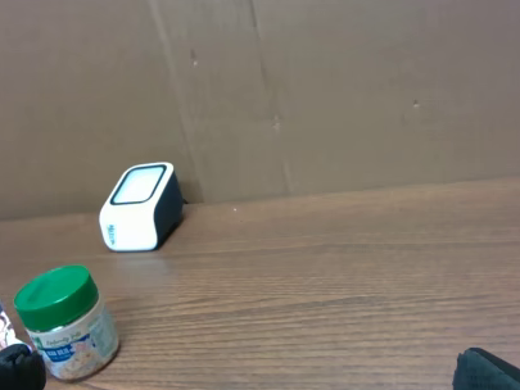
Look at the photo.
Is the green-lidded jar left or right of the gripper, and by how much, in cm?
left 16.0 centimetres

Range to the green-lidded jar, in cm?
34.9 centimetres

